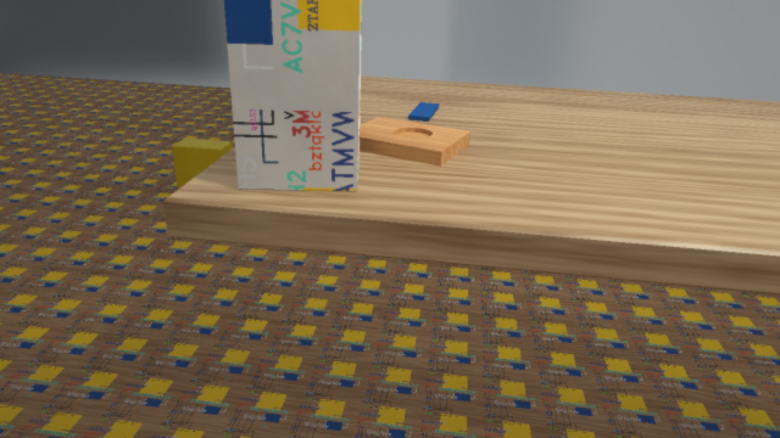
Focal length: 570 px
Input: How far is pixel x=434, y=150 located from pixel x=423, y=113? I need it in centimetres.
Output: 15.9 cm
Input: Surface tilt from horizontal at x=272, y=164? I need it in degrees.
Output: 90 degrees
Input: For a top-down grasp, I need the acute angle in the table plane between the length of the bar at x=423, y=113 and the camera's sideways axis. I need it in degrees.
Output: 76 degrees
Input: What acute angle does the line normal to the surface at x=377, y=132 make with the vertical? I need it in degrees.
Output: 0 degrees
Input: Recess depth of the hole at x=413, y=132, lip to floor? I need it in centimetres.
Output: 0.4 cm
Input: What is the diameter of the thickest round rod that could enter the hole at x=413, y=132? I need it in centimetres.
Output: 3.5 cm
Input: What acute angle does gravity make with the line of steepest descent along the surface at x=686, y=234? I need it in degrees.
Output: 90 degrees
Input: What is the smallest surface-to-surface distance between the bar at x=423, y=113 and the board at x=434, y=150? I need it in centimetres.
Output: 5.3 cm
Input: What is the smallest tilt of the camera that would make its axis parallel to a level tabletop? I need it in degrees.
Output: 24 degrees
